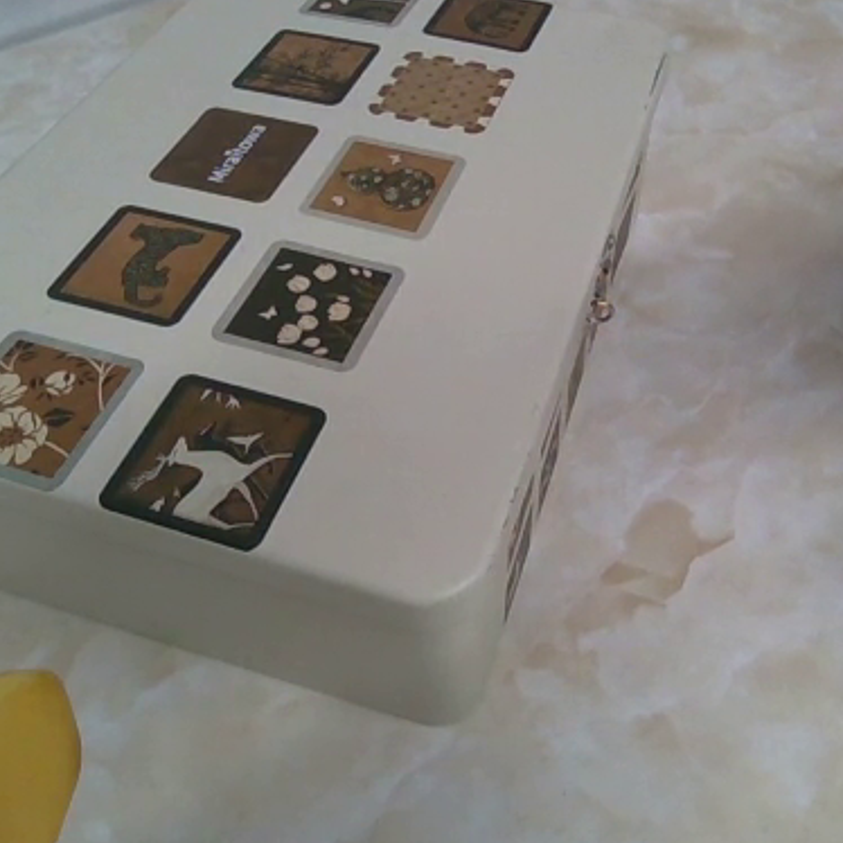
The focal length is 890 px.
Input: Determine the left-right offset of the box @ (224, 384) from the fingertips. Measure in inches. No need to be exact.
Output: 3 in to the left, more or less.
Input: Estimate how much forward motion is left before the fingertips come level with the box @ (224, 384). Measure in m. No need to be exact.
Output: 0.12 m or so.
